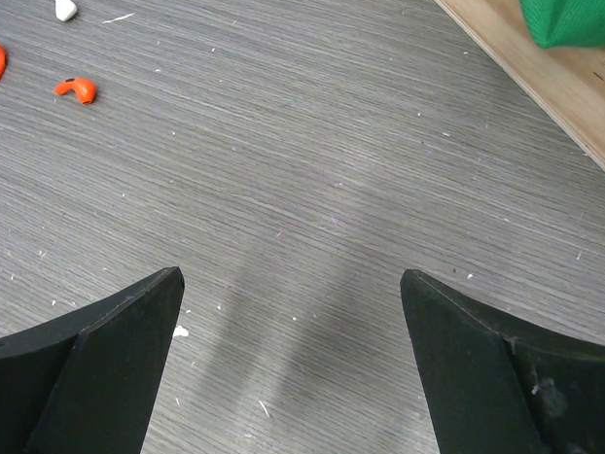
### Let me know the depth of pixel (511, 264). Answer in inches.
8.6 inches

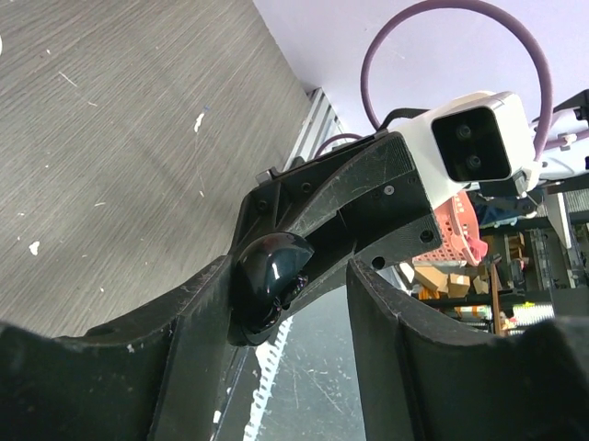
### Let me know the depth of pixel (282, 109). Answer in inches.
24.0 inches

